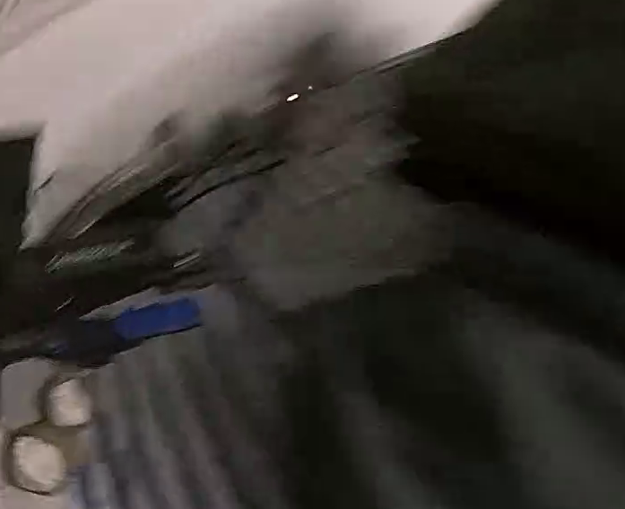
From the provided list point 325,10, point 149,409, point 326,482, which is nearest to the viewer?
point 326,482

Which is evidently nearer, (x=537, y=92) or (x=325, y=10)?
(x=537, y=92)

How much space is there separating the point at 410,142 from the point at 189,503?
0.23 metres

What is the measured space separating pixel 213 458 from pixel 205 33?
0.43 metres

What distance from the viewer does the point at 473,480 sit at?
20.2 centimetres

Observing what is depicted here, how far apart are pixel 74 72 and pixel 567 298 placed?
49.1 cm

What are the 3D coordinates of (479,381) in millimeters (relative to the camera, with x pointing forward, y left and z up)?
(239, -76, -57)

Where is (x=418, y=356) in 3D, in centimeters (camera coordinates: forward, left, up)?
(26.1, -5.1, -5.0)

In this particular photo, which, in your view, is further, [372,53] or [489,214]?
[372,53]

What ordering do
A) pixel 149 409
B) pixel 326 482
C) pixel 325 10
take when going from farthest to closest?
pixel 325 10
pixel 149 409
pixel 326 482

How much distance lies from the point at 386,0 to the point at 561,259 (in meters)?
0.43

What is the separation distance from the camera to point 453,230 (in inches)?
12.46

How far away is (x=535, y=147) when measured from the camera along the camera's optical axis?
0.25 m

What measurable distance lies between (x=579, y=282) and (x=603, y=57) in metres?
0.12

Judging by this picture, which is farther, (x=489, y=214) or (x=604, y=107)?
(x=489, y=214)

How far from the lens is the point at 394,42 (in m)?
0.61

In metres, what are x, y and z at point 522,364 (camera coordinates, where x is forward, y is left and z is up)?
(0.239, -0.097, -0.050)

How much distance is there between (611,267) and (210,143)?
363 millimetres

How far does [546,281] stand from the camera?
0.28m

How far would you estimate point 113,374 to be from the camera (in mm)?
325

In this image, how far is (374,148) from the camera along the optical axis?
38.2 centimetres

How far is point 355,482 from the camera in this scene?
21.9cm

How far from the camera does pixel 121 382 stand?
1.041 feet
